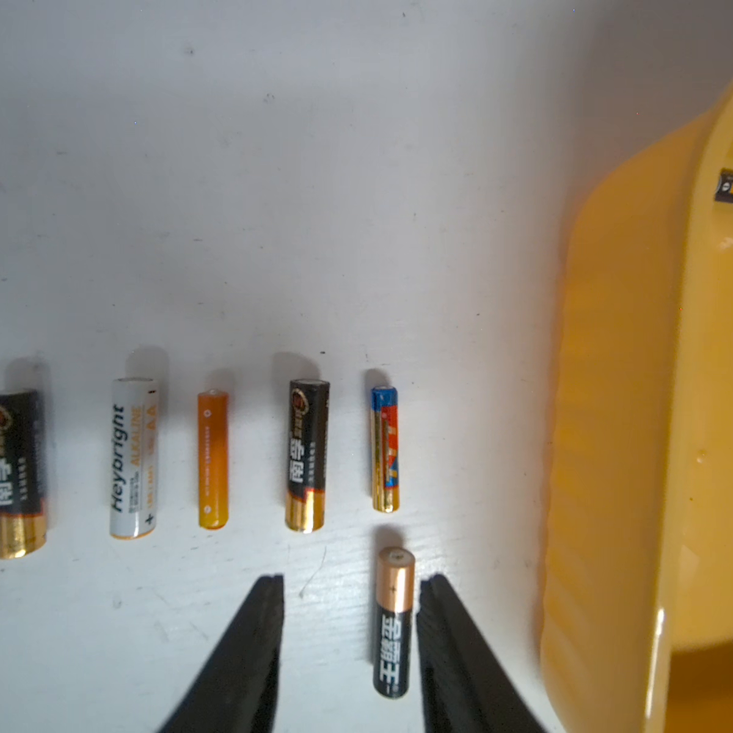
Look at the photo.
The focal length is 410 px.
**Question:** Find the gripper displacement, left-right and up-down in the camera view, that aligns it with the black-and-copper battery at (x=394, y=626). I need it in centimeters.
**Answer:** 1.4 centimeters to the right; 6.0 centimeters down.

**Question:** How much reach is still needed along the approach axis to get level with the black-and-copper battery at (x=394, y=626), in centimeters?
**Answer:** 3.0 centimeters.

